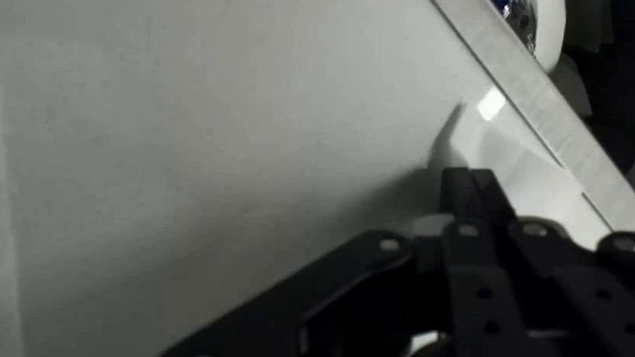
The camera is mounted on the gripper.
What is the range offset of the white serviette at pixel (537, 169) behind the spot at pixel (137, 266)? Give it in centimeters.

4.0 centimetres

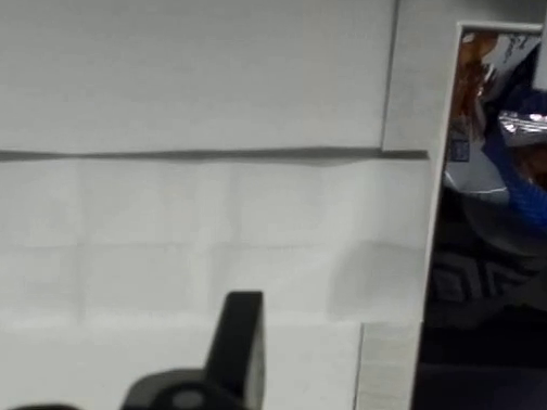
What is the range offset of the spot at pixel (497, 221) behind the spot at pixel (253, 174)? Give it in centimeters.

19.7 centimetres

